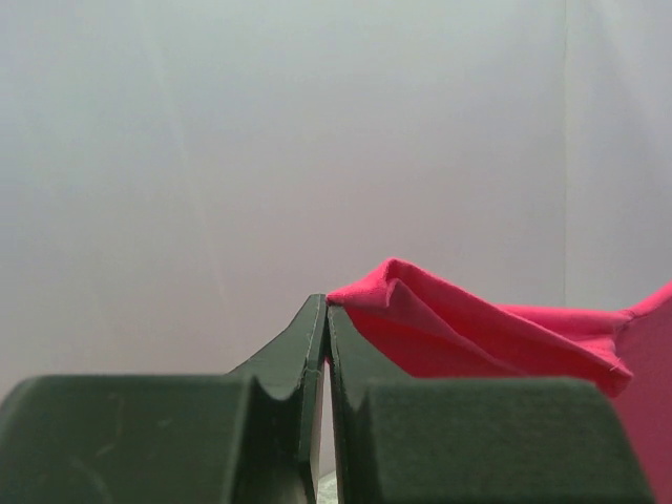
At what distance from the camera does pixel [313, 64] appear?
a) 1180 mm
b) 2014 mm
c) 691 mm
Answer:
c)
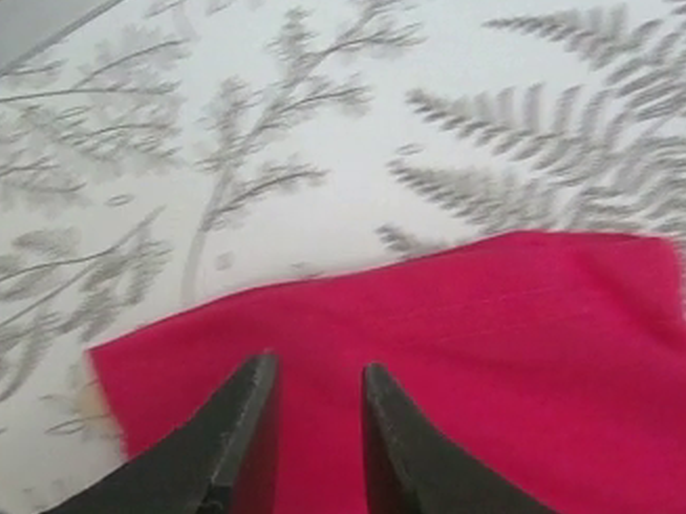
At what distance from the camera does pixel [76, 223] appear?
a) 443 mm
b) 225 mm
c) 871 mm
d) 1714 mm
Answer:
b)
